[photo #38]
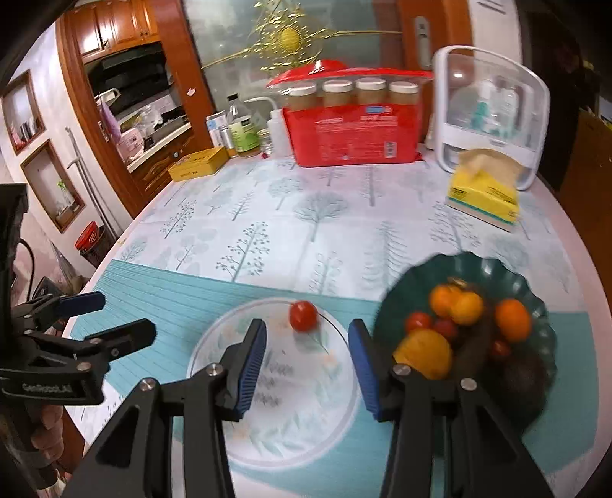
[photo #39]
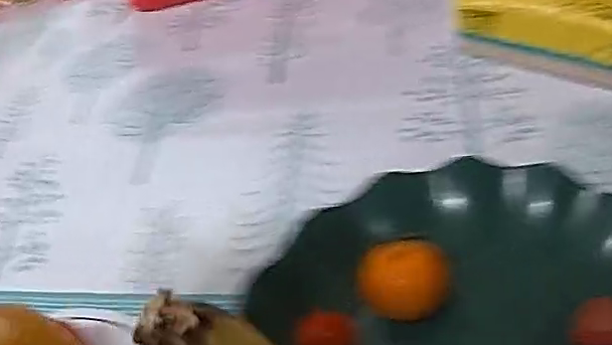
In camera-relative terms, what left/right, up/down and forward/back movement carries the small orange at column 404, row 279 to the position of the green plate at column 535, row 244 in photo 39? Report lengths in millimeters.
Right by 72 mm / up by 16 mm / forward by 26 mm.
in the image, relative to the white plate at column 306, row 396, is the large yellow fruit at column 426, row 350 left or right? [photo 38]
Right.
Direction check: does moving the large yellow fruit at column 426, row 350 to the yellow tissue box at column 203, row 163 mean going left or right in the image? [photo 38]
Left.
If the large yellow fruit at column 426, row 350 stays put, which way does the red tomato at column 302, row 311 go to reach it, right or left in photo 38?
Right.
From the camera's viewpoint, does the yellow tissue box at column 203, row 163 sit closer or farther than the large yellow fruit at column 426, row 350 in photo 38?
Farther.
